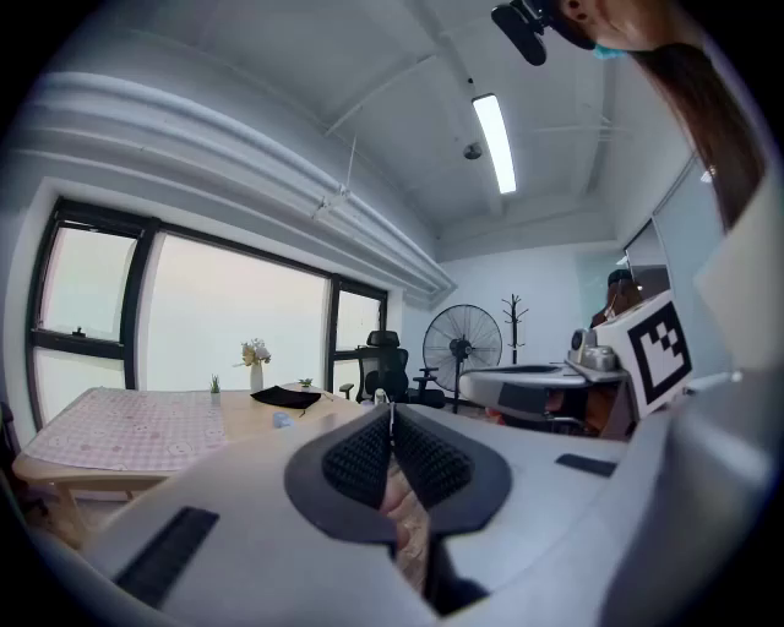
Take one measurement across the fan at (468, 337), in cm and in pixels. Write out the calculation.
Real size ~ 76.4 cm
Edge pixels: (434, 377), (489, 314)
Apparent size = sqrt((489 - 434)**2 + (377 - 314)**2) = 84 px
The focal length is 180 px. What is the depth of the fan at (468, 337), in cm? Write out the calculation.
Distance = focal length * real size / apparent size = 180 * 76.4 / 84 = 163.7 cm
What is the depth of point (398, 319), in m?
2.56
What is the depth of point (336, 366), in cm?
202.2
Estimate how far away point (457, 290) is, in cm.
311.2
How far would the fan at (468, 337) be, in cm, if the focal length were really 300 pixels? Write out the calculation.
Distance = focal length * real size / apparent size = 300 * 76.4 / 84 = 272.9 cm
